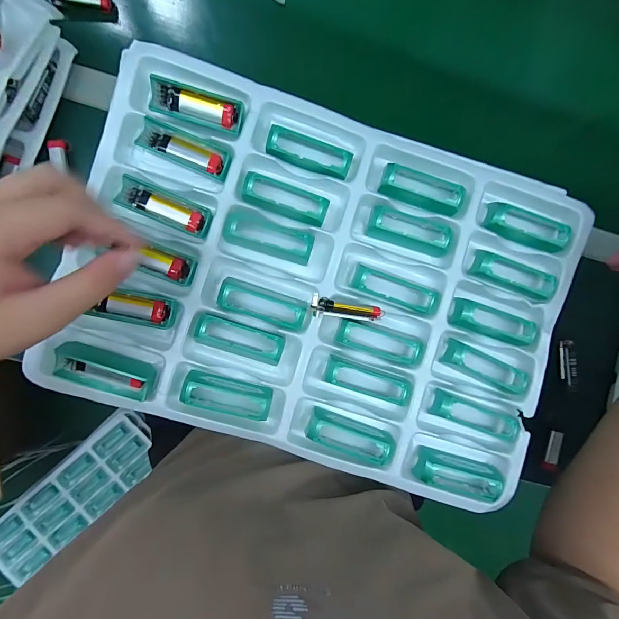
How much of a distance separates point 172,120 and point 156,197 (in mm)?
71

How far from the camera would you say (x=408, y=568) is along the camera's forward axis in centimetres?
24.6

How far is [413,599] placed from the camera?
0.223m

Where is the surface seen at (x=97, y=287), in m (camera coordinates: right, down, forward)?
(-0.127, -0.013, 0.207)

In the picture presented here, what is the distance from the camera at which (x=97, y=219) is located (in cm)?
20.0

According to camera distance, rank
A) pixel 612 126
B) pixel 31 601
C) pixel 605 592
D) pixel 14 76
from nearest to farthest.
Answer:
1. pixel 31 601
2. pixel 605 592
3. pixel 14 76
4. pixel 612 126

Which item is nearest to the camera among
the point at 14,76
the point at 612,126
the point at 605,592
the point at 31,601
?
the point at 31,601

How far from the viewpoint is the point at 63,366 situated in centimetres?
29.5

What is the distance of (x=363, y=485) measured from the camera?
335 mm

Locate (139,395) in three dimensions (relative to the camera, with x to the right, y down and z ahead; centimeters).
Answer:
(-14.8, 7.5, 30.2)

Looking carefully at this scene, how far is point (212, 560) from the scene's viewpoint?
0.212m

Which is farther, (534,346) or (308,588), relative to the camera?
(534,346)

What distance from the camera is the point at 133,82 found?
0.305 meters

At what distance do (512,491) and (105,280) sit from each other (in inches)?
15.24

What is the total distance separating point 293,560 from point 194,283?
0.736 ft

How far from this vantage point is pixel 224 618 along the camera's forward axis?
0.599ft

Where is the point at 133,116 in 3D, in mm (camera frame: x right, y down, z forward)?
(-158, -174, 311)

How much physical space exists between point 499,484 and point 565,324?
0.301 meters

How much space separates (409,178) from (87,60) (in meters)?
0.386

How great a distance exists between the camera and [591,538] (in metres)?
0.324

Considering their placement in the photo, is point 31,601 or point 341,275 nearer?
point 31,601

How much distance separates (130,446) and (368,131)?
93.4cm

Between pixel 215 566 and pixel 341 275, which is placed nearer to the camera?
pixel 215 566
